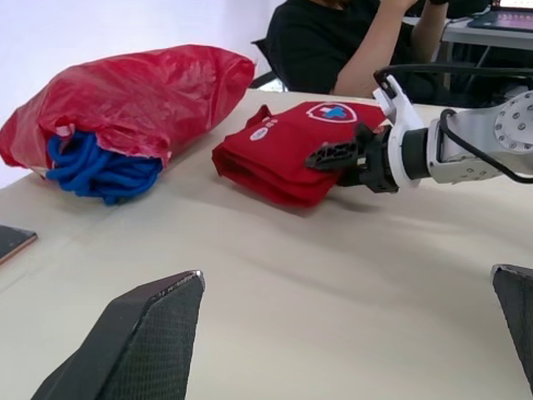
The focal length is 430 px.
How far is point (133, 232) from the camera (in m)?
0.432
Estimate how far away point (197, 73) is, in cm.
55.9
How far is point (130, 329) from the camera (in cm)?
6.7
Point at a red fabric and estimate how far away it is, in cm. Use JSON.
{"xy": [146, 103], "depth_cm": 50.1}
